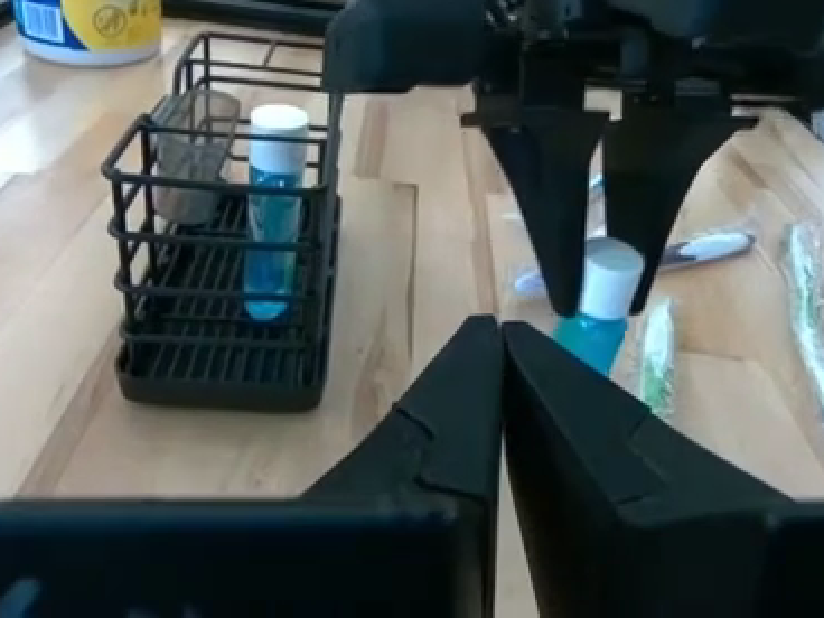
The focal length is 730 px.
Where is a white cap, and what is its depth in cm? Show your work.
Location: (614, 263)
Edge pixels: (608, 318), (616, 240)
Size in pixels = sqrt((616 - 608)^2 + (318 - 240)^2) = 78 px
Actual size ≈ 2.8 cm
Distance = focal length * actual size / size in pixels = 730 * 2.8 / 78 = 26.2 cm
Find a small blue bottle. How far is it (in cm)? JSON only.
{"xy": [276, 122], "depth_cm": 30.5}
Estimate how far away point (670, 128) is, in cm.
25.8
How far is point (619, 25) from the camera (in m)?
0.23
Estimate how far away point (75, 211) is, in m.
0.42
